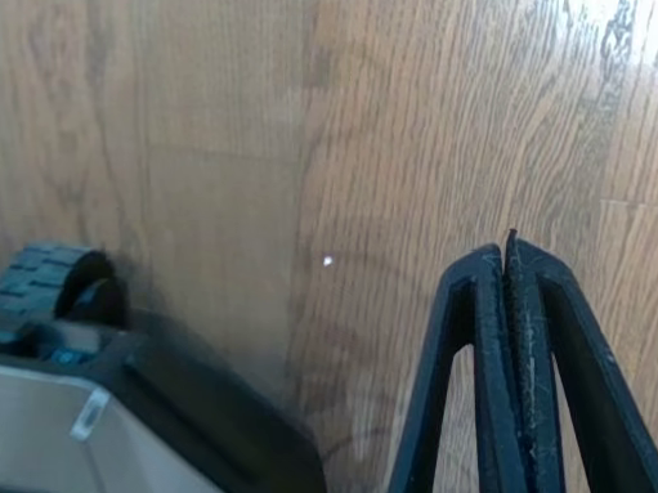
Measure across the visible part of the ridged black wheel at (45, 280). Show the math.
Physical span ≈ 10.4 cm
Edge pixels: (2, 275), (123, 289)
Span in pixels = √((123 − 2)² + (289 − 275)²) = 122 px
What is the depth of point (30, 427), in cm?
51.4
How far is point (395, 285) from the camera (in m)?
0.731
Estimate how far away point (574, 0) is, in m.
0.637
